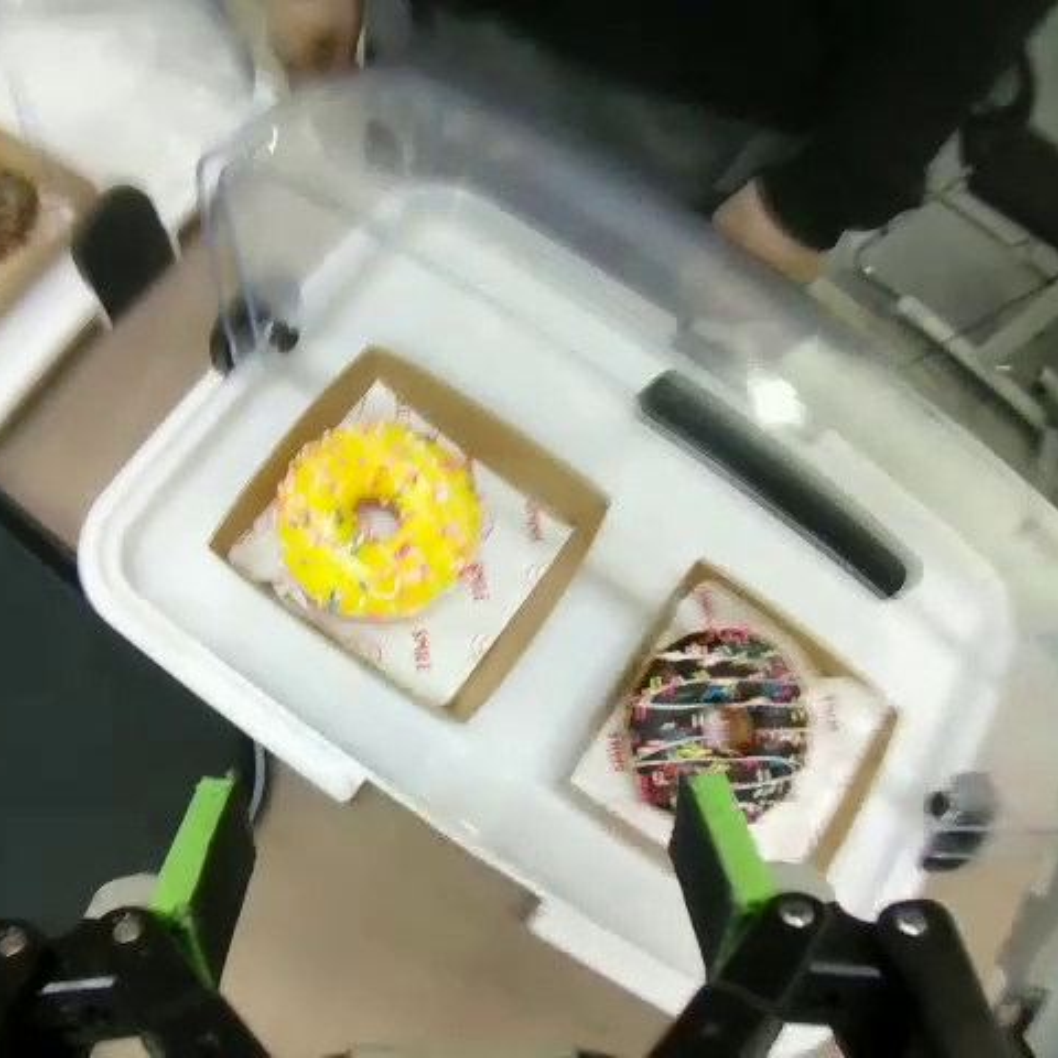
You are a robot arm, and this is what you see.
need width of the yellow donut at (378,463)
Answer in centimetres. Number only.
8.8
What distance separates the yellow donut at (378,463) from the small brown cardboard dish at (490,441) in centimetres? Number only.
6.0
